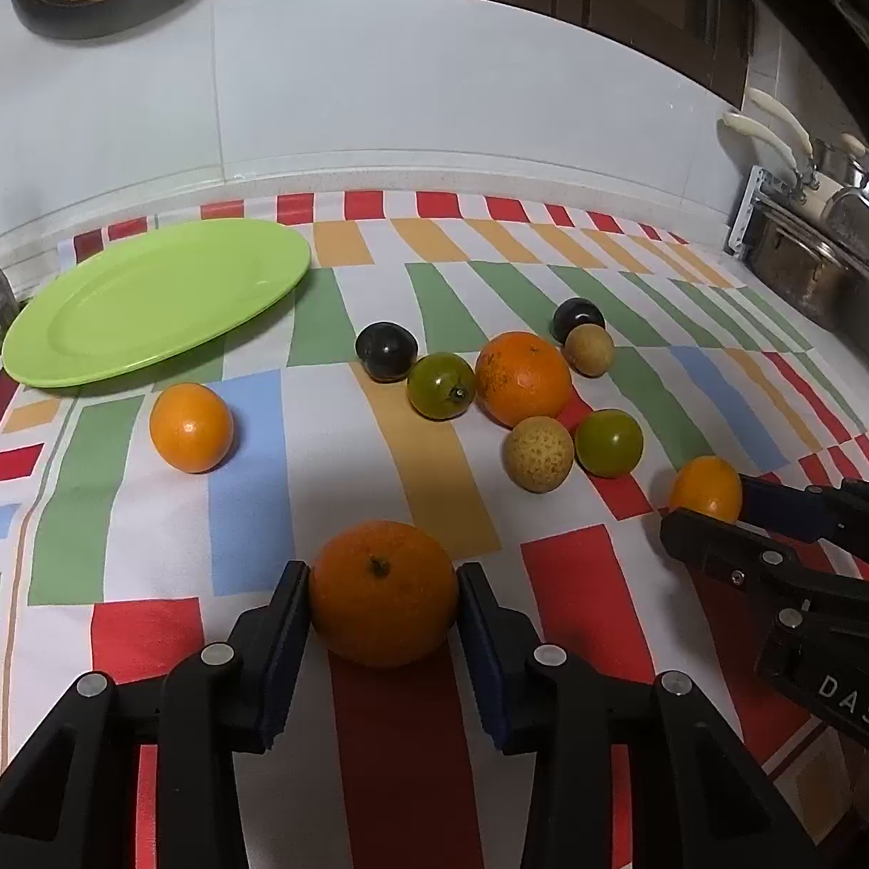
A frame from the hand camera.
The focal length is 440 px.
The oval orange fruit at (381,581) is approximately 3.7 cm in width.
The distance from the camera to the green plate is 25.0 cm.
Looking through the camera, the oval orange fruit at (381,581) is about 9.7 cm away.
